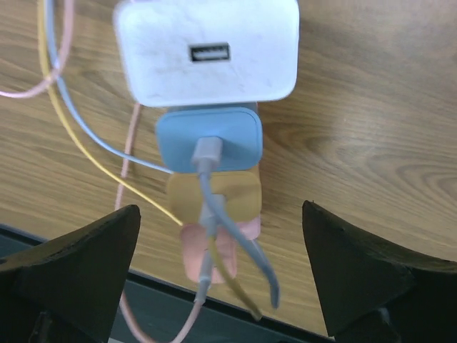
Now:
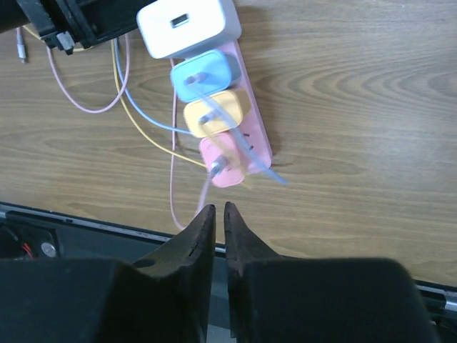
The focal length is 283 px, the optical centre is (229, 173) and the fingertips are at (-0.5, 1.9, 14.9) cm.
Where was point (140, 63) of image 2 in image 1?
[90, 42]
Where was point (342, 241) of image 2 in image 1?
[305, 308]
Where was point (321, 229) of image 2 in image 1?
[289, 293]
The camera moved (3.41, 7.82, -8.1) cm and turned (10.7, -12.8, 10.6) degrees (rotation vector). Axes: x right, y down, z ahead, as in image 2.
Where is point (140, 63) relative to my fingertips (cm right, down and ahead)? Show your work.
Match in image 1: (90, 42)
Lens distortion: small
Without the rotation = (90, 42) rotated by (-10.7, 12.8, -10.6) degrees = (153, 127)
Disparity in y = 127 − 63 = 64 px
Pixels from centre = 127 − 173 = -46 px
Depth = (focal length × move down − pixels from centre × move ahead) ÷ disparity = (283 × 7.82 − (-46) × (-8.1)) ÷ 64 = (2213.06 − 372.6) ÷ 64 = 1840.46 ÷ 64 = 28.8 cm
Right of the camera = (x − centre x) × depth ÷ focal length = (140 − 229) × 28.8 ÷ 283 = -9.1 cm
Down from the camera = (y − centre y) × depth ÷ focal length = (63 − 173) × 28.8 ÷ 283 = -11.2 cm
Offset = (right, down, depth) − fingertips = (-9.1, -11.2, 28.8) − (-0.5, 1.9, 14.9) = (-8.6, -13.1, 13.9) cm
Between the fingers? no
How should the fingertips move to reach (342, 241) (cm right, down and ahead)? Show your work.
Match in image 1: (305, 308)
Lens distortion: small
Without the rotation = (305, 308) rotated by (-10.7, 12.8, -10.6) degrees = (429, 373)
Disparity in y = 373 − 241 = 132 px
Pixels from centre = 373 − 173 = 200 px
Depth = (focal length × move down − pixels from centre × move ahead) ÷ disparity = (283 × 7.82 − 200 × (-8.1)) ÷ 132 = (2213.06 − (-1620)) ÷ 132 = 3833.06 ÷ 132 = 29.0 cm
Right of the camera = (x − centre x) × depth ÷ focal length = (342 − 229) × 29.0 ÷ 283 = 11.6 cm
Down from the camera = (y − centre y) × depth ÷ focal length = (241 − 173) × 29.0 ÷ 283 = 7.0 cm
Offset = (right, down, depth) − fingertips = (11.6, 7.0, 29.0) − (-0.5, 1.9, 14.9) = (12.1, 5.1, 14.1) cm
Between the fingers? no
